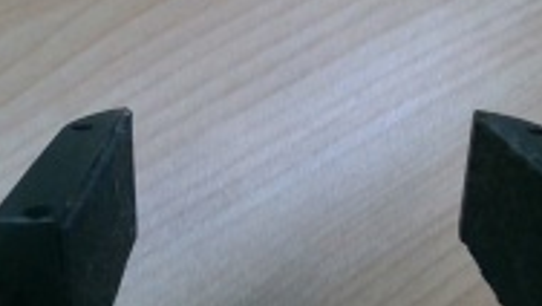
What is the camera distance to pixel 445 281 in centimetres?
14.0

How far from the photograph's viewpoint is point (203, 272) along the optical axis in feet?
0.450

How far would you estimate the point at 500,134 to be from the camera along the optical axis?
0.304ft

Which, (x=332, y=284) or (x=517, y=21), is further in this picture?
(x=517, y=21)

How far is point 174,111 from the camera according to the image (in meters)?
0.156

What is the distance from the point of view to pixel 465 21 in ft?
0.577

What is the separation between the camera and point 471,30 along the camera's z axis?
0.572 feet

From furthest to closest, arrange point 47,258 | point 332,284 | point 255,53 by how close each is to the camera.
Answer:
point 255,53 → point 332,284 → point 47,258

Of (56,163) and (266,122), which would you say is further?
(266,122)

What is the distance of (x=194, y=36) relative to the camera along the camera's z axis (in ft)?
0.552

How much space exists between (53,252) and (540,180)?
0.199 ft

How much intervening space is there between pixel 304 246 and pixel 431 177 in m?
0.036

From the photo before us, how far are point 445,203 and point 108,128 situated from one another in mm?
87

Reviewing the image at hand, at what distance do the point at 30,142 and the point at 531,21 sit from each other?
13.9 cm

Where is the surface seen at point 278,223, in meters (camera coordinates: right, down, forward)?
(0.001, 0.016, 0.144)

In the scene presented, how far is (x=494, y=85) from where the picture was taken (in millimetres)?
166

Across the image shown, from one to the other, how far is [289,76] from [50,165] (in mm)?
92

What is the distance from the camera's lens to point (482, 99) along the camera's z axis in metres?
0.163

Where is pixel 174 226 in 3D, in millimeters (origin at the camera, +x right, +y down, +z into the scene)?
(-22, 16, 142)

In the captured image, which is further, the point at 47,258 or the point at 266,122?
the point at 266,122

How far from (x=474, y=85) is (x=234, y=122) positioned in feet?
0.208

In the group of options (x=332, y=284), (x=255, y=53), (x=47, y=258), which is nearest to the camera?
(x=47, y=258)

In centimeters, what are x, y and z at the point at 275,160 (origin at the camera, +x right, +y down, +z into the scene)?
(0.1, 0.2, 15.1)
